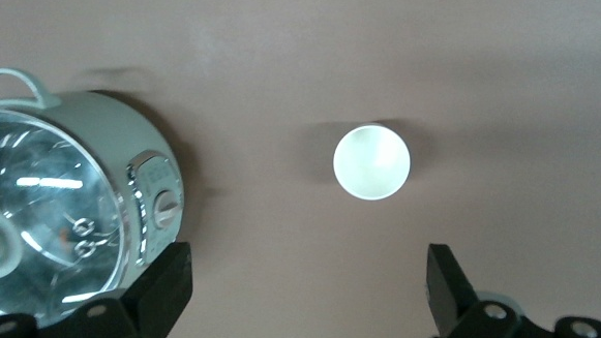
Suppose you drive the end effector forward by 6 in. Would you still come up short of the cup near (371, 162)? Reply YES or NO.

YES

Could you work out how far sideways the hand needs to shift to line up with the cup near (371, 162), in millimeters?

Right: 49 mm

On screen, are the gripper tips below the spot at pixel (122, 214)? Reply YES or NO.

YES

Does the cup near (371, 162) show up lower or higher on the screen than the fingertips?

Higher

